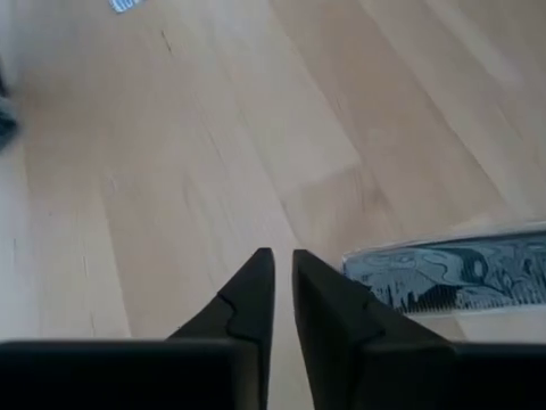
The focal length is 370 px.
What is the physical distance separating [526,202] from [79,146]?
24.4 cm

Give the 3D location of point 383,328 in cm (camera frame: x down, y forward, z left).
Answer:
(2.1, 6.4, -1.9)

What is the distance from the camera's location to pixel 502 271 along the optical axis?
0.161m

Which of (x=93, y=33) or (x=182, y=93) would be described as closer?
(x=182, y=93)

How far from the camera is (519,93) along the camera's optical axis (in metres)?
0.192

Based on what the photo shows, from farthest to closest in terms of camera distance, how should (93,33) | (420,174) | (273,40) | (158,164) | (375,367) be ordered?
(93,33) > (273,40) > (158,164) > (420,174) > (375,367)

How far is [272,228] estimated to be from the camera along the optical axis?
18.5 cm

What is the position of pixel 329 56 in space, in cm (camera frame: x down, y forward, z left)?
(-8.8, 22.0, -3.3)

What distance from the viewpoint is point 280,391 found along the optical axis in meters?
0.158

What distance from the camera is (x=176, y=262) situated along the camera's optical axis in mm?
186

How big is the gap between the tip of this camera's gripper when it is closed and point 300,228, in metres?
0.074

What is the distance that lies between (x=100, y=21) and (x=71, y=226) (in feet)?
0.532

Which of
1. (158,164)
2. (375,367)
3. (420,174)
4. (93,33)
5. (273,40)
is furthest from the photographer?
(93,33)

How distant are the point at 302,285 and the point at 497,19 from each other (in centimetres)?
20.6

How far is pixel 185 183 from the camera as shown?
203 mm

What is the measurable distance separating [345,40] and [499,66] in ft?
0.273

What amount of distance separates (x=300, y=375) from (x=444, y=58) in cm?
18.0

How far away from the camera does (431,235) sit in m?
0.173

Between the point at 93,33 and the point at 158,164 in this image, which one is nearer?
the point at 158,164

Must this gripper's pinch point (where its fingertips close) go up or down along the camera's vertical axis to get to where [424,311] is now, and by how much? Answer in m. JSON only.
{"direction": "down", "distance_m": 0.027}

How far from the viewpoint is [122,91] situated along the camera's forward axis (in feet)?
0.773

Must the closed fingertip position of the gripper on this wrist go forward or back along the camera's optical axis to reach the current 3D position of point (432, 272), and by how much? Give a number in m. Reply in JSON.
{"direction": "forward", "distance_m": 0.056}

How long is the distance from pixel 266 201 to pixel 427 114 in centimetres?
9.5

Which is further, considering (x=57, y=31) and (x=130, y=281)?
(x=57, y=31)

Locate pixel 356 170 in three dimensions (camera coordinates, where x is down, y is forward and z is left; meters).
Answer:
(-0.018, 0.190, -0.042)

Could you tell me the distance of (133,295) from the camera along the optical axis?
0.183 meters

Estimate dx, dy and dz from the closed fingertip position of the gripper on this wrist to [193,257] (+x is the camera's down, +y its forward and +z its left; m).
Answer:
(0.009, 0.076, 0.044)
